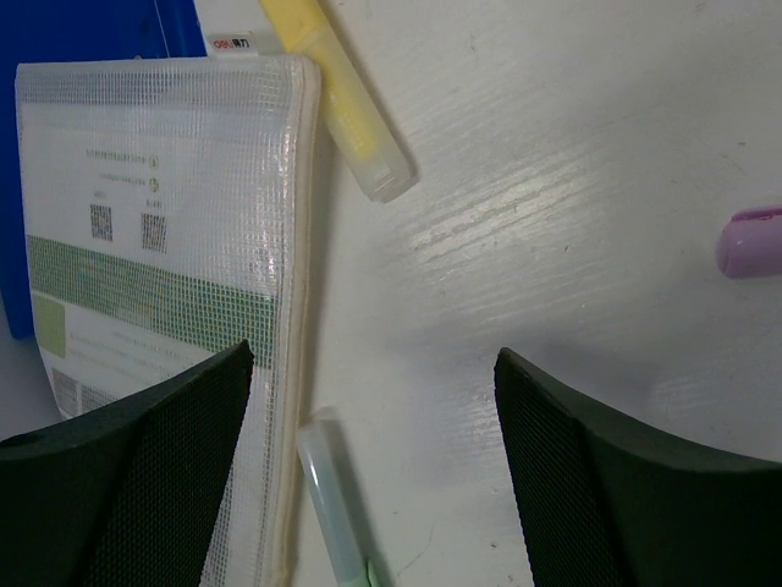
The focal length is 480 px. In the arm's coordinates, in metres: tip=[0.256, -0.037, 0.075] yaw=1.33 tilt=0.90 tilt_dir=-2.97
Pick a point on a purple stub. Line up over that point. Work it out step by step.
Purple stub: at (748, 240)
Going straight down, the gripper lands at: (444, 326)
Gap right in the picture ≈ 0.104 m
Gap up in the picture ≈ 0.037 m
Picture right, in the arm's axes = (cos(yaw), sin(yaw)) = (cos(1.33), sin(1.33)) = (0.238, 0.971)
Picture up, in the arm's axes = (-sin(yaw), cos(yaw)) = (-0.971, 0.238)
Move = gap right × picture right + gap up × picture up = 0.104 × (0.238, 0.971) + 0.037 × (-0.971, 0.238) = (-0.011, 0.110) m
Goal = tip + move = (0.256, -0.037) + (-0.011, 0.110) = (0.245, 0.073) m
Length of the move = √((-0.011)² + 0.110²) = 0.111 m
Lined up before the move (within 0.02 m)? 0.111 ≥ 0.02, so no
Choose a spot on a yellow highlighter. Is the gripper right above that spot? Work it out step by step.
Yellow highlighter: at (348, 110)
Going straight down, the gripper lands at: (444, 326)
Gap right in the picture ≈ -0.039 m
Gap up in the picture ≈ 0.092 m
Picture right, in the arm's axes = (cos(yaw), sin(yaw)) = (cos(1.33), sin(1.33)) = (0.238, 0.971)
Picture up, in the arm's axes = (-sin(yaw), cos(yaw)) = (-0.971, 0.238)
Move = gap right × picture right + gap up × picture up = -0.039 × (0.238, 0.971) + 0.092 × (-0.971, 0.238) = (-0.099, -0.016) m
Goal = tip + move = (0.256, -0.037) + (-0.099, -0.016) = (0.157, -0.053) m
Length of the move = √((-0.099)² + (-0.016)²) = 0.100 m
Lined up (within 0.02 m)? 0.100 ≥ 0.02, so no
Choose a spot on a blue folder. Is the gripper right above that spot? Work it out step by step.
Blue folder: at (98, 25)
Going straight down, the gripper lands at: (444, 326)
Gap right in the picture ≈ -0.204 m
Gap up in the picture ≈ 0.160 m
Picture right, in the arm's axes = (cos(yaw), sin(yaw)) = (cos(1.33), sin(1.33)) = (0.238, 0.971)
Picture up, in the arm's axes = (-sin(yaw), cos(yaw)) = (-0.971, 0.238)
Move = gap right × picture right + gap up × picture up = -0.204 × (0.238, 0.971) + 0.160 × (-0.971, 0.238) = (-0.204, -0.160) m
Goal = tip + move = (0.256, -0.037) + (-0.204, -0.160) = (0.052, -0.197) m
Length of the move = √((-0.204)² + (-0.160)²) = 0.259 m
Lined up (within 0.02 m)? 0.259 ≥ 0.02, so no
